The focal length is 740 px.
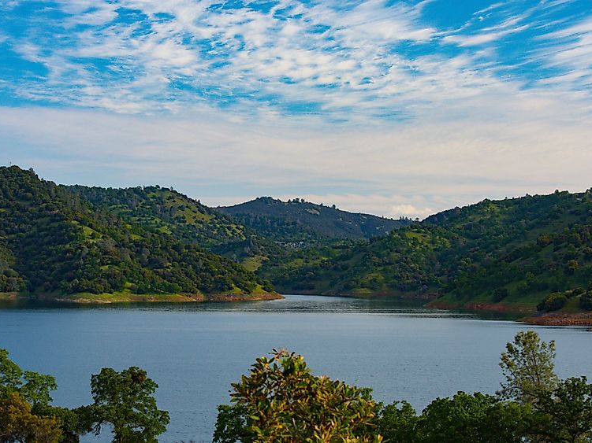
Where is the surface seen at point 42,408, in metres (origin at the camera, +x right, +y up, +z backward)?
(-20.23, -14.96, -58.92)

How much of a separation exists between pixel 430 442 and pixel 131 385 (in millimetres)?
24490

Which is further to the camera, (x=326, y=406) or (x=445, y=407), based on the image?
(x=445, y=407)

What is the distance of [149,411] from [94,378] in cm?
541

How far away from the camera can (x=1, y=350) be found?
62685 mm

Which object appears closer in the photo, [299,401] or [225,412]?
[299,401]

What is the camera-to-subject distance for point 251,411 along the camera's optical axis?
25.0 metres

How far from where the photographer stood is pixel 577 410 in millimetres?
48498

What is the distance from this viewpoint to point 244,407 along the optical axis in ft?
180

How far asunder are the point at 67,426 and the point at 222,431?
12999 millimetres

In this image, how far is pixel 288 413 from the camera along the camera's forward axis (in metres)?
23.5

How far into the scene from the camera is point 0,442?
56.7 m

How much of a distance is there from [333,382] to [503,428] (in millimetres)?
29844

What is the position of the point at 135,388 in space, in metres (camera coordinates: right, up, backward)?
(-13.04, -13.55, -59.86)

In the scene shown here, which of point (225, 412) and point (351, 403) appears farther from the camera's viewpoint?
point (225, 412)

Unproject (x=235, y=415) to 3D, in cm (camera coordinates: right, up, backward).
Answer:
(-469, -1499, -5701)

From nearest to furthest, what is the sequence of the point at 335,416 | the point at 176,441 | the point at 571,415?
the point at 335,416
the point at 571,415
the point at 176,441

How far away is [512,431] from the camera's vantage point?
50.7m

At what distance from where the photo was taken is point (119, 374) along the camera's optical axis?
60.8m

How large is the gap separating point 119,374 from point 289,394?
132 ft

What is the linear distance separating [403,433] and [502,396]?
18995mm

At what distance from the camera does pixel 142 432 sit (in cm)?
5926

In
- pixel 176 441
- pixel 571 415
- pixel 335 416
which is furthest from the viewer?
pixel 176 441
